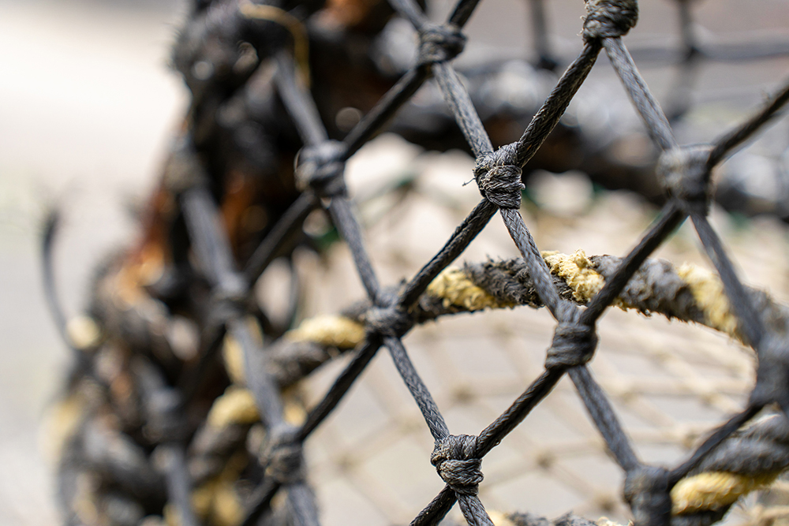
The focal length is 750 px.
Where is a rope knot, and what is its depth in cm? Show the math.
Location: (686, 176)
Edges: (676, 148), (701, 212)
Apparent span = sqrt((701 - 676)^2 + (212 - 148)^2) = 69 px
Actual span ≈ 1.7 cm
Distance = focal length * actual span / apparent span = 750 * 1.7 / 69 = 18.5 cm
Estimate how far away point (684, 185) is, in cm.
18.6
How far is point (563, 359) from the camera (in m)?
0.201
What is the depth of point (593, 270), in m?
0.215
